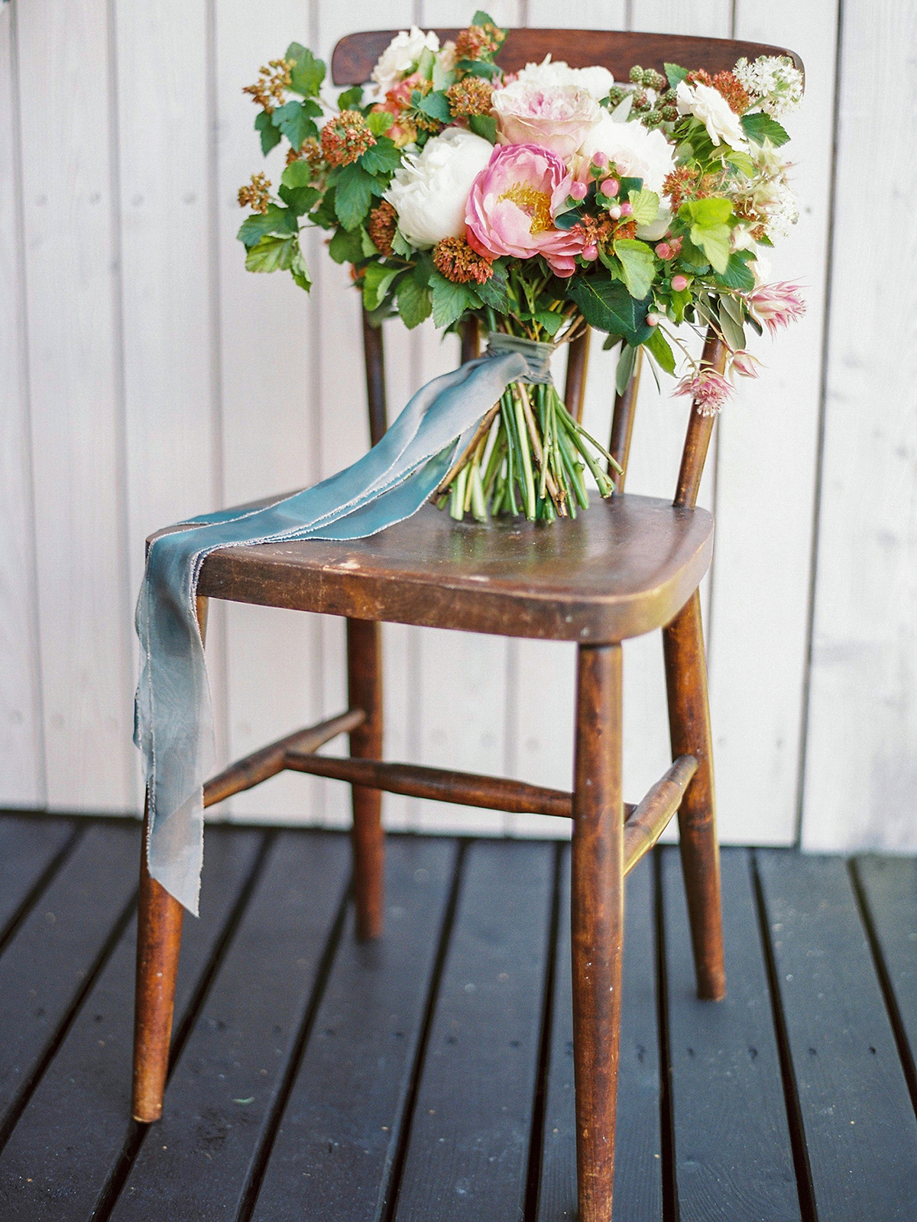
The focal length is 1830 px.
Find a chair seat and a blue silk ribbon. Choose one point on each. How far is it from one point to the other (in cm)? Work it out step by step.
Chair seat: pixel (488, 572), depth ≈ 124.3 cm
Blue silk ribbon: pixel (280, 521), depth ≈ 133.5 cm
Gap across the image ≈ 15.5 cm
Depth gap = 133.5 − 124.3 = 9.2 cm
Distance = √(gap across the image² + depth gap²) = √(15.5² + 9.2²) = 18.0 cm
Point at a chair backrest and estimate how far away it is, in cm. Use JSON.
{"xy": [578, 55], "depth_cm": 146.3}
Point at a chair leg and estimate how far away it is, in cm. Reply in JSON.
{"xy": [696, 796], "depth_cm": 146.3}
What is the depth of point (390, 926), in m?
1.679
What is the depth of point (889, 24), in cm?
162.1
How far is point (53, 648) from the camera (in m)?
1.851
